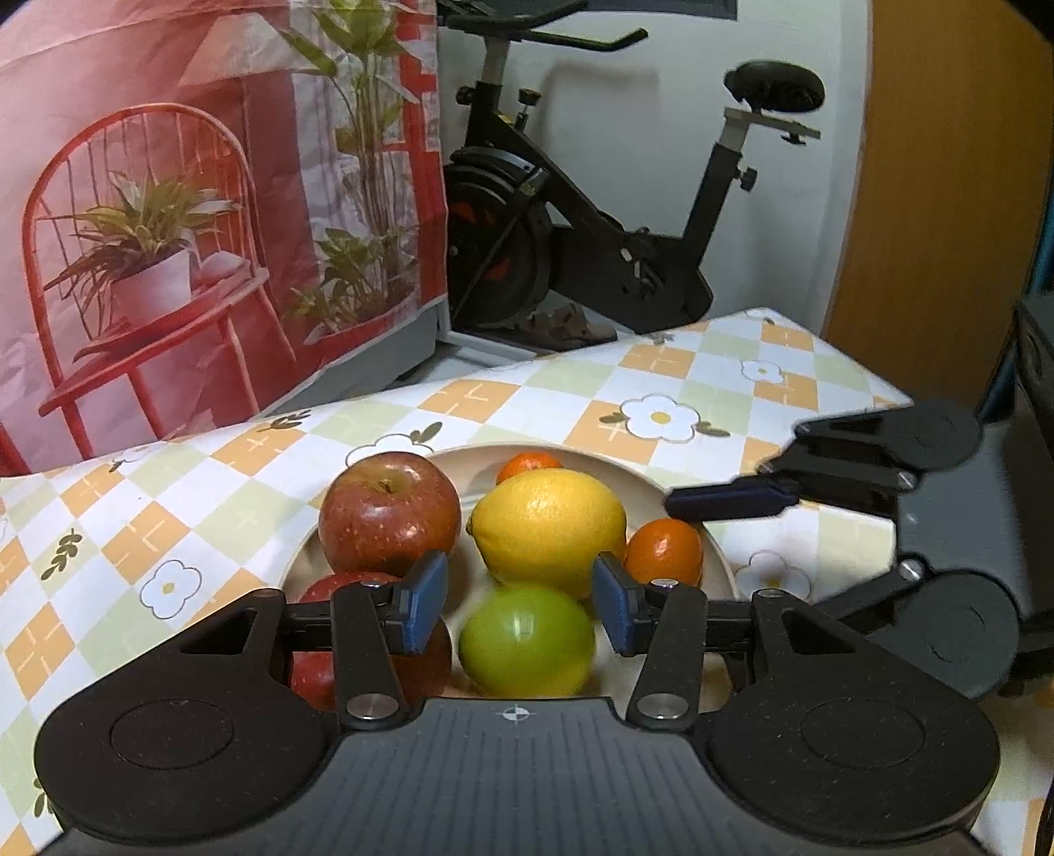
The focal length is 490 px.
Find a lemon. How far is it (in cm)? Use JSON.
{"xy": [543, 527], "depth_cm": 18.3}
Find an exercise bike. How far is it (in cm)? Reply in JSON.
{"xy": [642, 280], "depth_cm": 101.7}
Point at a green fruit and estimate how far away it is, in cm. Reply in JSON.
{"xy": [528, 643], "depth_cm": 15.1}
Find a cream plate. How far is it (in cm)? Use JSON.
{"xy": [473, 467], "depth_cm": 25.6}
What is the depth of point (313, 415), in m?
0.343
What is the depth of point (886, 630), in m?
0.103
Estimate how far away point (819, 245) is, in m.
1.012
